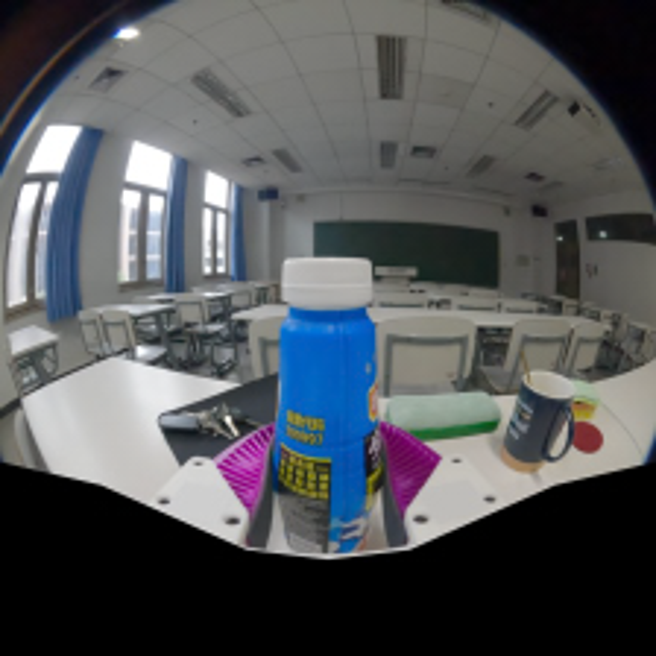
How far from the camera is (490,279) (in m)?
5.736

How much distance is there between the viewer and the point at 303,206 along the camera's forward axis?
20.006 feet

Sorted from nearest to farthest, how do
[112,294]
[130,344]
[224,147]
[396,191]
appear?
[130,344], [112,294], [224,147], [396,191]

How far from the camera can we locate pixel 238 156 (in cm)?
353.1

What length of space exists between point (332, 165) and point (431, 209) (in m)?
2.904

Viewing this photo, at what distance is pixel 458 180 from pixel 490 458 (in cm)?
643.4

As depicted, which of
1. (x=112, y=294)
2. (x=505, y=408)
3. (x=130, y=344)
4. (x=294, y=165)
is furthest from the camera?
(x=294, y=165)

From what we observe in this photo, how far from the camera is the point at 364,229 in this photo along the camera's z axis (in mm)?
5929

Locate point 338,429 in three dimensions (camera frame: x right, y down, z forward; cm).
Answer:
(0.4, 3.9, 9.3)

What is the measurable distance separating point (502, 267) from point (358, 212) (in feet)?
13.829

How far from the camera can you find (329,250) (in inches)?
241.02

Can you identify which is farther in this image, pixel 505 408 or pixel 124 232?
pixel 124 232

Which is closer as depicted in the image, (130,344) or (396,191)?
(130,344)

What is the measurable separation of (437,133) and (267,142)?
8.877 ft

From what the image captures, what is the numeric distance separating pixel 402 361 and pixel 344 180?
18.380 feet

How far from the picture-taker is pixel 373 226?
5893 mm

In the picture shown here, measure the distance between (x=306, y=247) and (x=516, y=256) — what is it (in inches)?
234.00

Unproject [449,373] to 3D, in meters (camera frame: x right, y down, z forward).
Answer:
(0.535, 0.204, 1.032)

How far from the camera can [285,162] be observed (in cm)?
408.8

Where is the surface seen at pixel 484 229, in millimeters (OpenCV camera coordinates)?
(4161, -2585, 5532)

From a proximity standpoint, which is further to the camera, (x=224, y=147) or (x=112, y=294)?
(x=224, y=147)

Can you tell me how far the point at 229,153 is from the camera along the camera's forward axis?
3346 millimetres

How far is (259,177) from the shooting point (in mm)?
4654
